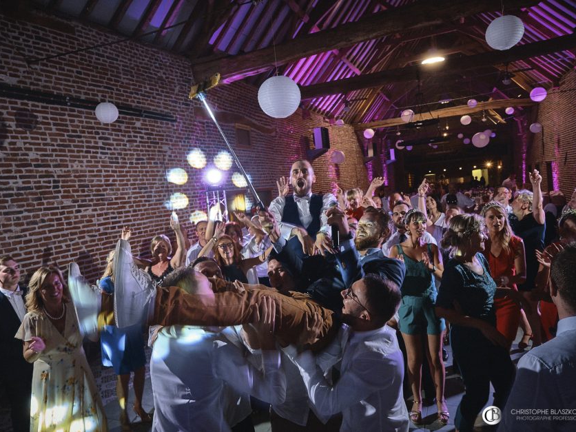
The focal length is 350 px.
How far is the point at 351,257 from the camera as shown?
79.8 inches

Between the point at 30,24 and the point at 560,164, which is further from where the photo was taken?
the point at 560,164

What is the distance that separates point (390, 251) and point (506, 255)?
101cm

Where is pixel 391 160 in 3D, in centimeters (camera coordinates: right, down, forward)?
(607, -330, 2072)

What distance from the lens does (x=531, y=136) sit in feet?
56.0

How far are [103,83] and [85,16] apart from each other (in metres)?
0.87

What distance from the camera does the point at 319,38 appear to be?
601 centimetres

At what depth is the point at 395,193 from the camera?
6.34 m

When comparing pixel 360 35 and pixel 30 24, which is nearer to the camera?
pixel 30 24

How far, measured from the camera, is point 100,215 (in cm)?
468

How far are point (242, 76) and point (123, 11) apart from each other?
2233 mm

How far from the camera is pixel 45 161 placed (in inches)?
161

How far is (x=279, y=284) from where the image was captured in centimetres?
232

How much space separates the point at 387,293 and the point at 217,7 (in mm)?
6132

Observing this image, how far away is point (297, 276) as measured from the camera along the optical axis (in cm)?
235

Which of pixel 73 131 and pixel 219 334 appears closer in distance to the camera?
pixel 219 334

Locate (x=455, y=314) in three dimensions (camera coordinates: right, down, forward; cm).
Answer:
(101, 60, 213)

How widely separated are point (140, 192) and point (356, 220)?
3.27 metres

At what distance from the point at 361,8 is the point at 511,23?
7.12 metres

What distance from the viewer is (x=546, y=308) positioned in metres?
3.30

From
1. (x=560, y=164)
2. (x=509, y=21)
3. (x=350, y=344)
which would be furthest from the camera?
(x=560, y=164)

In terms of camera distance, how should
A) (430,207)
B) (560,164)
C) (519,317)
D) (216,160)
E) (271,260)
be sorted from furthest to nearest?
(560,164)
(216,160)
(430,207)
(519,317)
(271,260)

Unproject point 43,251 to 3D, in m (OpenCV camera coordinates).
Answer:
(-2.88, 0.41, 3.99)
